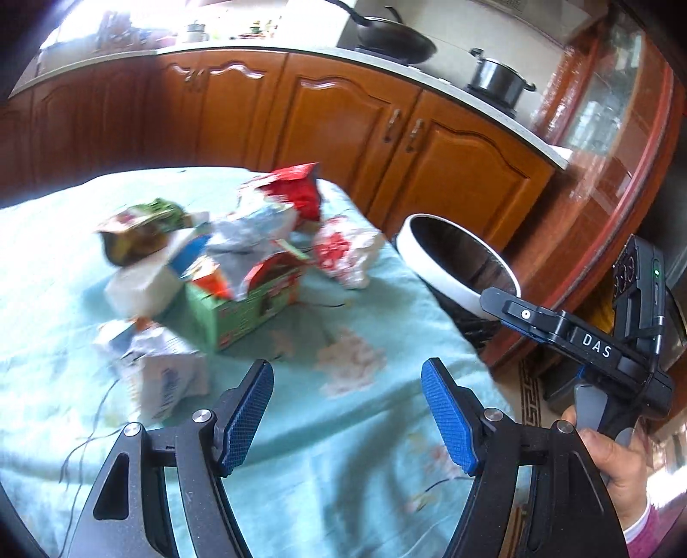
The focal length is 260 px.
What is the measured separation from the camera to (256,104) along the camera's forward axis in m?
0.761

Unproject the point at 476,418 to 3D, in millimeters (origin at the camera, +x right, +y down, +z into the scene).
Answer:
(43, 42, 72)

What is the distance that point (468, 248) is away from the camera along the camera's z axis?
1.465ft

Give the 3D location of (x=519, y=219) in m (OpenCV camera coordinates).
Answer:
(0.511, -0.206, 0.647)

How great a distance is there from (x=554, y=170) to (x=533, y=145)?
0.311 feet

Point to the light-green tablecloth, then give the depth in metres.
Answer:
(343,429), 0.173 metres

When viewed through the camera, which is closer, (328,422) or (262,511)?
(262,511)

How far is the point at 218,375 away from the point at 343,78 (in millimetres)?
839

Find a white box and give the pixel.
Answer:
[142,287]

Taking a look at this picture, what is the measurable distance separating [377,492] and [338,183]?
0.840 m

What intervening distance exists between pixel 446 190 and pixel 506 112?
400mm

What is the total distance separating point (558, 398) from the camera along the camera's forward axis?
0.891m

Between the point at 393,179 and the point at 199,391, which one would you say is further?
the point at 393,179

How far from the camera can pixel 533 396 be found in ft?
3.179

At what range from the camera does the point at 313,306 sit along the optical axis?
243 mm

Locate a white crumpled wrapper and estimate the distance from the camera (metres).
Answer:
(343, 253), 0.256 metres

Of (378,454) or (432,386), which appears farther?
(378,454)

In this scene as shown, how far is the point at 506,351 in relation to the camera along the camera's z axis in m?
0.841

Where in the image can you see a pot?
[498,79]

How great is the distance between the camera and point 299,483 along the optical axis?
138 millimetres

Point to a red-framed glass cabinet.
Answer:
[618,128]

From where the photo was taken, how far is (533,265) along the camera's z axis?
2.175ft

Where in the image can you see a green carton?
[241, 309]
